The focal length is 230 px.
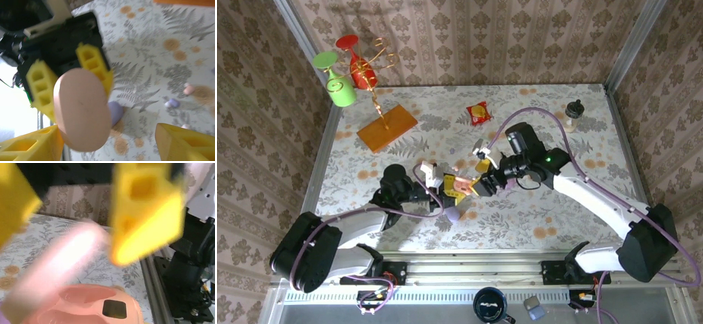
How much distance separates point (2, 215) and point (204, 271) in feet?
1.435

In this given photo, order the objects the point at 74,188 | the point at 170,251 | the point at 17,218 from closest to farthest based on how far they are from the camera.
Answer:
1. the point at 17,218
2. the point at 170,251
3. the point at 74,188

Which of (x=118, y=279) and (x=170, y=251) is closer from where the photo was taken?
(x=118, y=279)

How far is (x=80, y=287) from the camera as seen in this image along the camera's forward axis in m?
0.097

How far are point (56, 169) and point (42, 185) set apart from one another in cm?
1.6

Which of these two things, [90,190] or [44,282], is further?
[90,190]

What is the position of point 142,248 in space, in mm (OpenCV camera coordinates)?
(14, 2, 96)

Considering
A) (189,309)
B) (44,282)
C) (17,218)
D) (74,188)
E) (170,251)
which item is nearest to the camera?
(44,282)

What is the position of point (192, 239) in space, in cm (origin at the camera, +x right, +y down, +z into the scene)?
(14.0, -0.5, 39.1)

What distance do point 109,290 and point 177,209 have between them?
0.043m

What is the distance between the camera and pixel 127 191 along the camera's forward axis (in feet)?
0.294

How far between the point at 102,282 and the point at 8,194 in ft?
1.076

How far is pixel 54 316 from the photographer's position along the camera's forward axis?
0.075 m

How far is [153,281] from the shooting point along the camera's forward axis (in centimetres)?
47.7

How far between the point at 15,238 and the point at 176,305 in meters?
0.373

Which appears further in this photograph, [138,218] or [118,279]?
[118,279]

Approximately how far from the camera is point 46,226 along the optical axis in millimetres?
610

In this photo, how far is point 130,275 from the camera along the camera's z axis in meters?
0.477

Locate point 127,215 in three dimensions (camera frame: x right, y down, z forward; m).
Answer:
(0.007, -0.011, 0.088)

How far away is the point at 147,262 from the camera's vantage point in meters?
0.543

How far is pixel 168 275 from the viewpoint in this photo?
0.464 meters

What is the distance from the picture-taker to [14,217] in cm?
13.2

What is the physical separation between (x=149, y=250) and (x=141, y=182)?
0.029 meters
